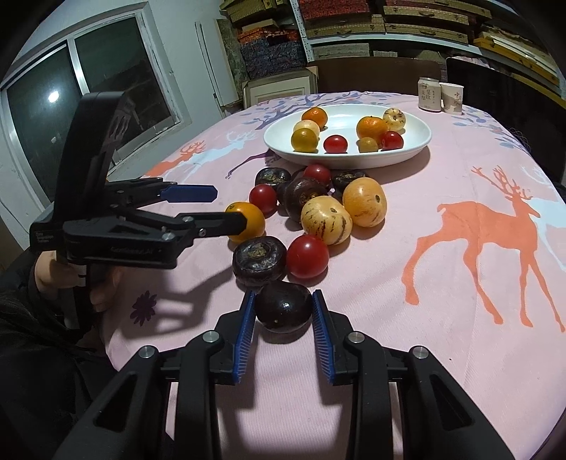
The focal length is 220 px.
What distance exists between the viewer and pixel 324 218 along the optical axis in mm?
153

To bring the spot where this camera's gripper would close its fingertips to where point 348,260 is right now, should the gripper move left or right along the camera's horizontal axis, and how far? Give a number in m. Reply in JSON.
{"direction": "right", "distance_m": 0.048}

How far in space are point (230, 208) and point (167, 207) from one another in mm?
165

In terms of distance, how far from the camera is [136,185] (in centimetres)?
17.0

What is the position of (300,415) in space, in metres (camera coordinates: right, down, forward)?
(0.008, 0.094, 0.090)

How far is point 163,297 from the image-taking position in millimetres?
170

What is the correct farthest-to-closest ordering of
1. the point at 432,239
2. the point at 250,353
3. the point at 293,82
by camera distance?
the point at 293,82 > the point at 432,239 > the point at 250,353

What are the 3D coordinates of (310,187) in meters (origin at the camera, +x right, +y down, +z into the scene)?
(0.022, -0.046, 0.184)

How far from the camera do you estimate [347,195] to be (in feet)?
0.554

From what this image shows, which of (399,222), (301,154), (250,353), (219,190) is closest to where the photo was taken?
(250,353)

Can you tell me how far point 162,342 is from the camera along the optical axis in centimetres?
13.6

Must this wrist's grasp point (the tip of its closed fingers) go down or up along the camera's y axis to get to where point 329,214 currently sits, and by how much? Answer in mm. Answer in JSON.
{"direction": "up", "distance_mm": 56}

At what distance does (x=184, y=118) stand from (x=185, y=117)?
0.012m

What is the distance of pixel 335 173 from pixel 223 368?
0.744ft

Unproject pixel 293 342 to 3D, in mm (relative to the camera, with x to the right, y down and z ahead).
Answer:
(5, 63, 125)

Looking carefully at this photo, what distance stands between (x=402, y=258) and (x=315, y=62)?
5.168ft

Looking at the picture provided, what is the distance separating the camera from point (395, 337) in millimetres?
110

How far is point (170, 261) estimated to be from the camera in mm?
108

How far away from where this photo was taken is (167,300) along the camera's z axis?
0.167m

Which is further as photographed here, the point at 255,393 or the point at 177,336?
the point at 177,336

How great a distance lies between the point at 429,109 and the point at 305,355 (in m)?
0.607

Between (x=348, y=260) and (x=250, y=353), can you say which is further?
(x=348, y=260)

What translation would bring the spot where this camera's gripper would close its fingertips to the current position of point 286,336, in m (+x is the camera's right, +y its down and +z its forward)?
(0.000, 0.023, -0.001)

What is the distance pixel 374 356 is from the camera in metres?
0.066

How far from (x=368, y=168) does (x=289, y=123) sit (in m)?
0.197

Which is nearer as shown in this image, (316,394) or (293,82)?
(316,394)

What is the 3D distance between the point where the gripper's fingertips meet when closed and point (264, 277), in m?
0.029
